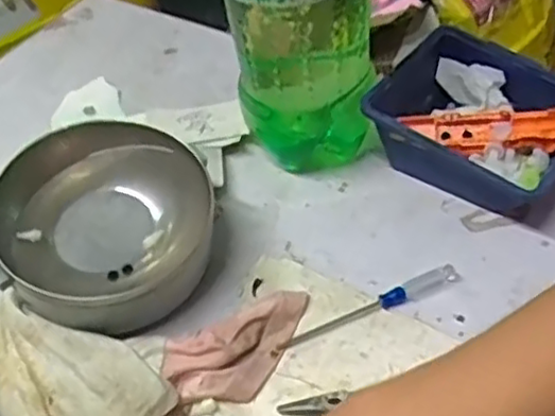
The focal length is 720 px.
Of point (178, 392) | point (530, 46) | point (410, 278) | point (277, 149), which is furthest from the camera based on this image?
point (530, 46)

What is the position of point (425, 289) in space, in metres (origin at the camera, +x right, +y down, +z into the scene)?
(0.096, 0.053, 0.472)

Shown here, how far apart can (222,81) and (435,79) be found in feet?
0.65

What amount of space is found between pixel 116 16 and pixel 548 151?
44.6 cm

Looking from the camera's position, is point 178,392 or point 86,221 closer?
point 178,392

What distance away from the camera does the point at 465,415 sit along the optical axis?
0.886 feet

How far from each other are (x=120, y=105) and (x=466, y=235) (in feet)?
1.06

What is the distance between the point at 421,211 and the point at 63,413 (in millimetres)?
281

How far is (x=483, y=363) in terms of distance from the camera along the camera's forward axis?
28.3cm

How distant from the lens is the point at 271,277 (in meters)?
0.49

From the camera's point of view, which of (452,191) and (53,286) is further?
(452,191)

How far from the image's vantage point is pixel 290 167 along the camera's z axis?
1.842 ft

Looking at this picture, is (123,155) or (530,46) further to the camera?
(530,46)

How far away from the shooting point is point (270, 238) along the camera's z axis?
1.685 ft

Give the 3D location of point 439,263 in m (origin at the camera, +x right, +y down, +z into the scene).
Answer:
(0.108, 0.037, 0.485)

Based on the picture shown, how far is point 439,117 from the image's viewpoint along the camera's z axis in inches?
20.75

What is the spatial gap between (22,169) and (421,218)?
0.918ft

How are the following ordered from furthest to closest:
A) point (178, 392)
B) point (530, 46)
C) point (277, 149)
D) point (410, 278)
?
1. point (530, 46)
2. point (277, 149)
3. point (410, 278)
4. point (178, 392)

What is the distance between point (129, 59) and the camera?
0.68 meters

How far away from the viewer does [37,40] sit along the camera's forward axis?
70.5 cm

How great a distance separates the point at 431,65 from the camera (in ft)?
1.84

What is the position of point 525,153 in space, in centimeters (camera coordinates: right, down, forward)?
(17.6, -3.9, 51.8)

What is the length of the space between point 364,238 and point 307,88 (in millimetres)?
113
